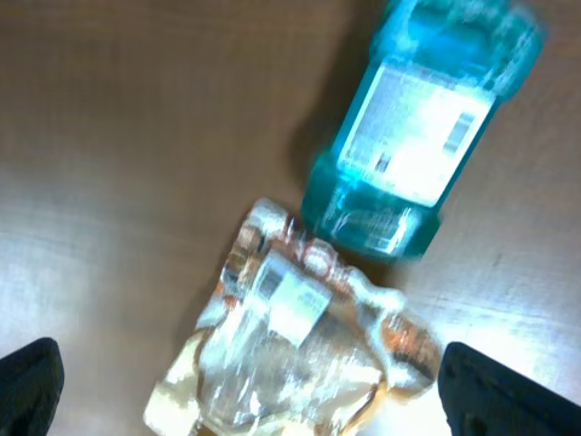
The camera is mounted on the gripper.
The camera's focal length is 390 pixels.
Operator: Distance of the snack bag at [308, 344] from the lens? Answer in m. Tell me briefly.
Robot: 0.252 m.
Operator: Distance of the bottle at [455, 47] from the lens? Answer in m. Tell me briefly.
Robot: 0.184 m.
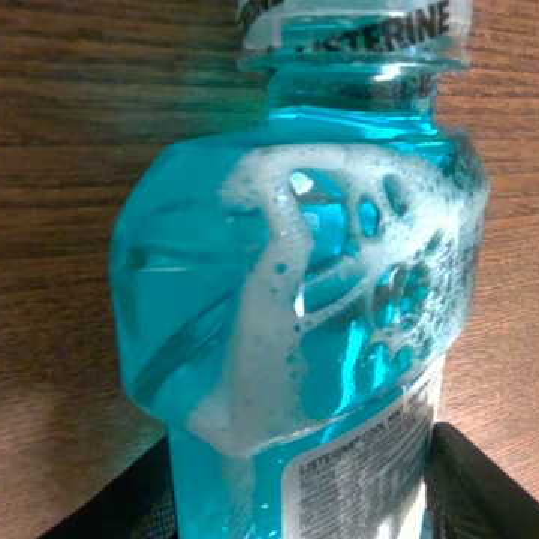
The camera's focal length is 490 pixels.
Operator: Distance of the bottle from the lens? Answer in m. Tell me briefly.
Robot: 0.059 m.
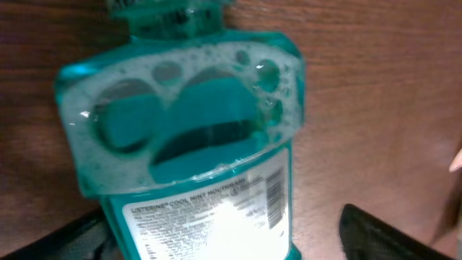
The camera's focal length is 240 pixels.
Operator: Distance of the bottle from the lens? Answer in m. Tell me briefly.
Robot: 0.057 m.
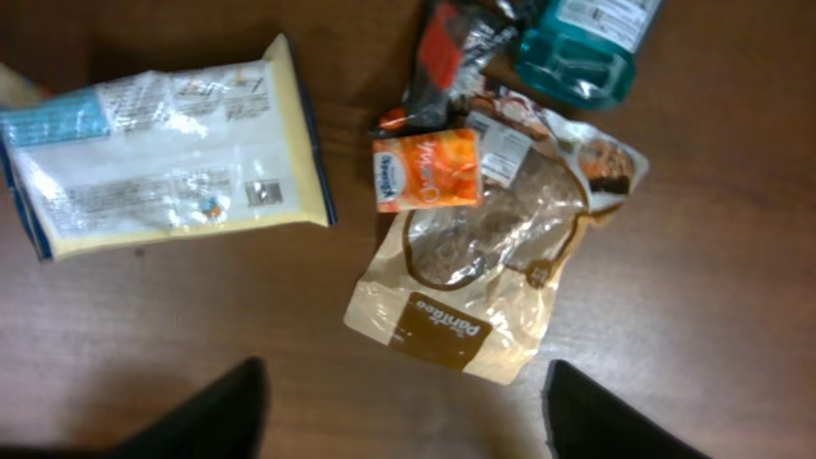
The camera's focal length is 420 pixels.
Operator: Distance of the small orange packet from the lens? Answer in m. Tell me briefly.
Robot: 0.286 m.
